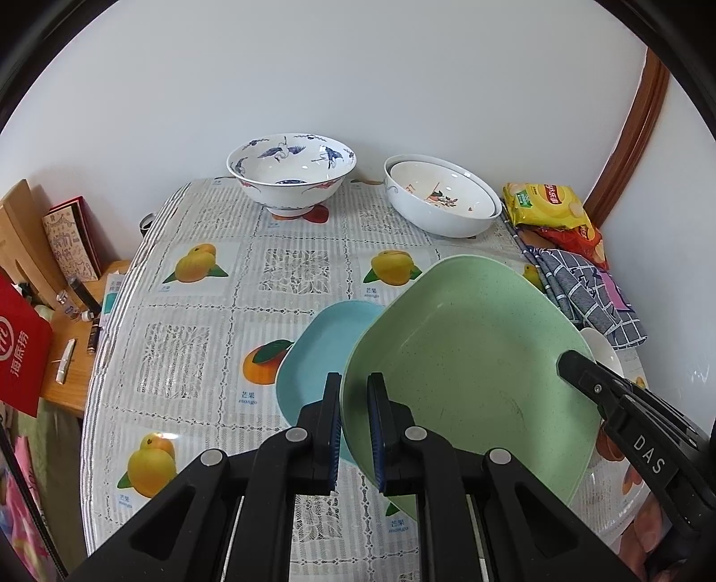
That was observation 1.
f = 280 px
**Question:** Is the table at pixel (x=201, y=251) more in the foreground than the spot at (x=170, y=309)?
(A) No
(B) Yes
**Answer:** A

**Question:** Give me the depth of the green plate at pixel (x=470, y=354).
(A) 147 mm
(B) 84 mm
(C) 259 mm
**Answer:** A

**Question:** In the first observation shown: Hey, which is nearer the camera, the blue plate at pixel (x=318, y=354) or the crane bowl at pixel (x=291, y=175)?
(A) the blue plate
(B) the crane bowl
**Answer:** A

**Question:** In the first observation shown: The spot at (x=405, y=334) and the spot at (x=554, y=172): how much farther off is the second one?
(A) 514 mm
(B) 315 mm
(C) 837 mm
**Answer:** B

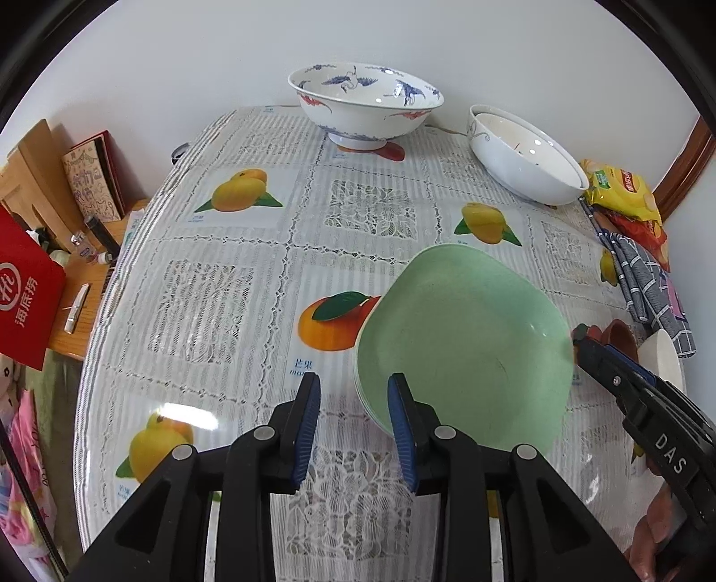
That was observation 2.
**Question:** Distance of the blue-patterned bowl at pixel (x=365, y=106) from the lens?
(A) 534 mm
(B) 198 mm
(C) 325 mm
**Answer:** B

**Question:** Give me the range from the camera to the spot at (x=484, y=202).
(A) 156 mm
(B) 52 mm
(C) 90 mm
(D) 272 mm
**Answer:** D

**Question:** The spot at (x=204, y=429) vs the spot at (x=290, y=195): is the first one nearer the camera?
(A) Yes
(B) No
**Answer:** A

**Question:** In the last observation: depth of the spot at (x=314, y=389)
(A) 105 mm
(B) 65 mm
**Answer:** A

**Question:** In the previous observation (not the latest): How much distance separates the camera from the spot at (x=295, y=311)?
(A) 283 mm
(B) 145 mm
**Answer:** A

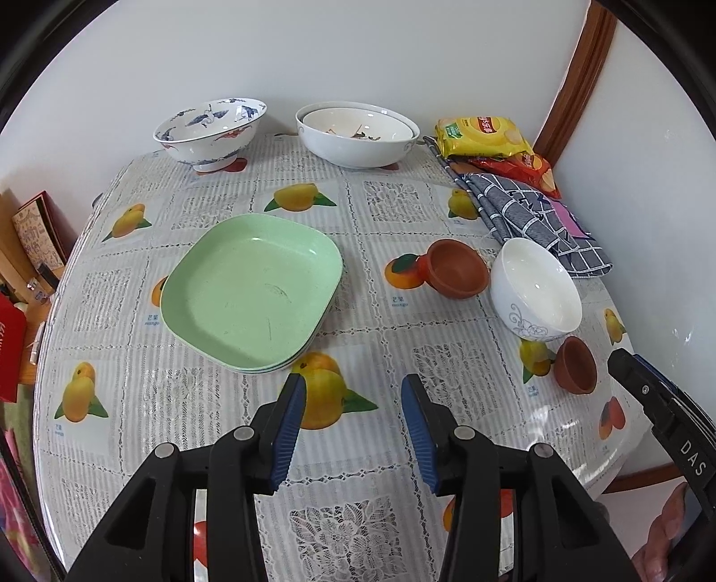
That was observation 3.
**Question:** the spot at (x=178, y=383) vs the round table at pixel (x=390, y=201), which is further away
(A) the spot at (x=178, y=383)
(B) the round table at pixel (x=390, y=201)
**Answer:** B

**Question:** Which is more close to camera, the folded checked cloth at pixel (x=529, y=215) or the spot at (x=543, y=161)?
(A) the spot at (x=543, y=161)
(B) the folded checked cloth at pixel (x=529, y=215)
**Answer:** B

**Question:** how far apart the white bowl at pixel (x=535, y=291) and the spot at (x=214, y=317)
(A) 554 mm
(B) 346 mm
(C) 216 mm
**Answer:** B

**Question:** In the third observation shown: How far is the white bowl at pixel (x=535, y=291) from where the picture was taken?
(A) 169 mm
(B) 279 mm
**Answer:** B

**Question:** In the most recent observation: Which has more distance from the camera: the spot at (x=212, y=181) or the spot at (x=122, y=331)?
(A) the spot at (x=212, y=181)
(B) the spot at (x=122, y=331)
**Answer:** A

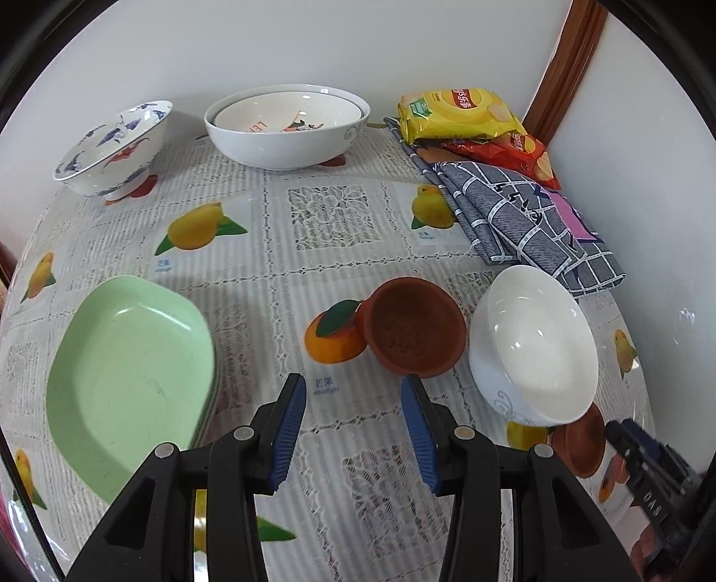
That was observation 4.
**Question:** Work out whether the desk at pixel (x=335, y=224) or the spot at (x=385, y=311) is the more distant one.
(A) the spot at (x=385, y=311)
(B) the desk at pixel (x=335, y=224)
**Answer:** B

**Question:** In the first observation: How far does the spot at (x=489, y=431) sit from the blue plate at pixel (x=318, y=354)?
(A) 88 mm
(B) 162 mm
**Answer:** B

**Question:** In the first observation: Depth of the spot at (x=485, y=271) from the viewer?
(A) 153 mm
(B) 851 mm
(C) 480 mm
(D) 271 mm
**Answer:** A

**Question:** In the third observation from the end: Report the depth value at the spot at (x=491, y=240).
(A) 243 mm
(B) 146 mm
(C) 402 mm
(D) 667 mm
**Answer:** A

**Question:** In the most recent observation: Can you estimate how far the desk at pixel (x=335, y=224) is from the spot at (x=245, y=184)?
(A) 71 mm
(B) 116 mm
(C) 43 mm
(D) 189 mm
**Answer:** B

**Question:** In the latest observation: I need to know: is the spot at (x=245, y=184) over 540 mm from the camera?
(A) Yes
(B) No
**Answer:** B

